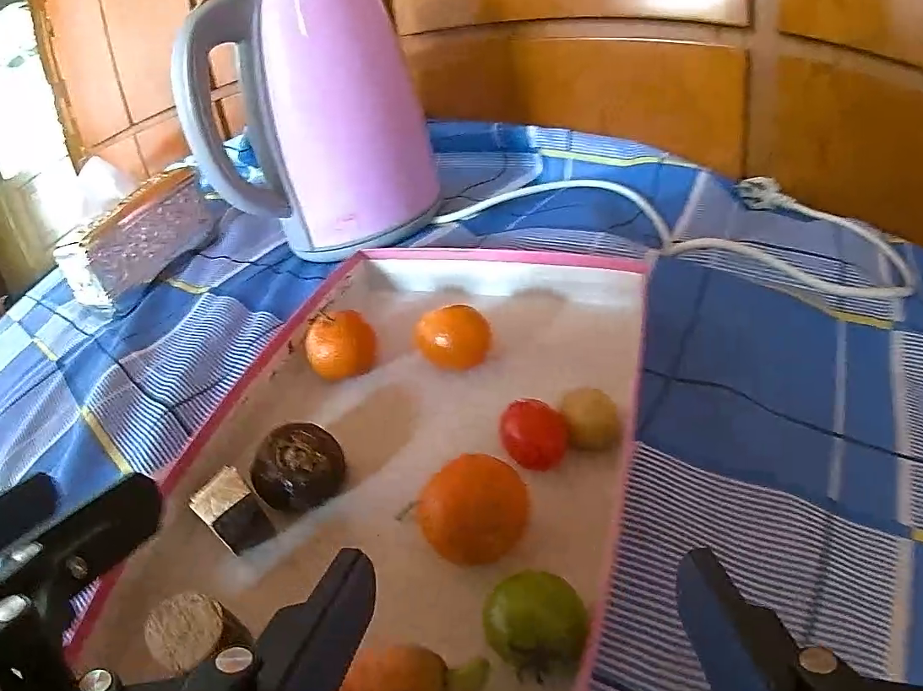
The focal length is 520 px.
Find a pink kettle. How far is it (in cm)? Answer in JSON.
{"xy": [331, 104], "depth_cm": 30.4}
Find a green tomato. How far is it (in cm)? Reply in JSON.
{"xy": [537, 622], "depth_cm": 14.4}
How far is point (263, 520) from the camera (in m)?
0.189
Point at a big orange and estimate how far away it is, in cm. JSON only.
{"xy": [476, 504], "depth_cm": 17.4}
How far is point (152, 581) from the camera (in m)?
0.177
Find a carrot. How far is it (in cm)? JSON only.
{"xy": [397, 690], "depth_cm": 13.1}
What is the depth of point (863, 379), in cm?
25.1
